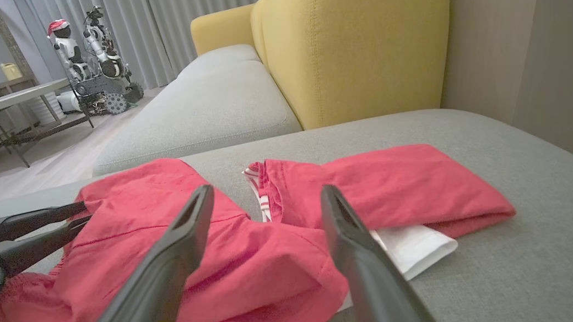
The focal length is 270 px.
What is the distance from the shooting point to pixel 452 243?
0.726ft

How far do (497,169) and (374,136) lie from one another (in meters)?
0.16

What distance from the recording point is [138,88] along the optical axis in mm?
2965

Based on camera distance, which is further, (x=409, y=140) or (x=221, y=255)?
(x=409, y=140)

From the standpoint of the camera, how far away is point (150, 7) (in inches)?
123.62

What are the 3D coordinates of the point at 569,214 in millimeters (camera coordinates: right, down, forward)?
(254, 48, 251)

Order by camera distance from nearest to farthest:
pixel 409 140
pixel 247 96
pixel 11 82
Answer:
pixel 409 140 < pixel 247 96 < pixel 11 82

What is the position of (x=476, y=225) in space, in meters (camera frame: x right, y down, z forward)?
(0.162, 0.056, 0.241)

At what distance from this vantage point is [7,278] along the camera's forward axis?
0.20m

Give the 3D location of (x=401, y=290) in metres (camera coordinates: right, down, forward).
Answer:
(0.027, 0.031, 0.066)

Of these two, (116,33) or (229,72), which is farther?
(116,33)

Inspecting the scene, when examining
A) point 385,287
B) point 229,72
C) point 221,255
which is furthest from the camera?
point 229,72

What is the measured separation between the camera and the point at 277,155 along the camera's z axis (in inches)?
16.50

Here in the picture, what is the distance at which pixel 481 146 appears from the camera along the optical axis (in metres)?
0.37

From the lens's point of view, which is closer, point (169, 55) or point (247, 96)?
point (247, 96)

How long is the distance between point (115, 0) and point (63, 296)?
3920 millimetres

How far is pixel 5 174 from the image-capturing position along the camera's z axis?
5.491 feet

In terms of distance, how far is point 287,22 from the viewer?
0.69 meters

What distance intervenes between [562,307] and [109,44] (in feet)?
10.84

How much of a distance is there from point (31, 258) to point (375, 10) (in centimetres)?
62.9

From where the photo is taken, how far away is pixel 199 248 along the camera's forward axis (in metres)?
0.09

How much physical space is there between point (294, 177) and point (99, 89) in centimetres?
315.5

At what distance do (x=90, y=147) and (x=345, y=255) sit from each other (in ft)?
7.36
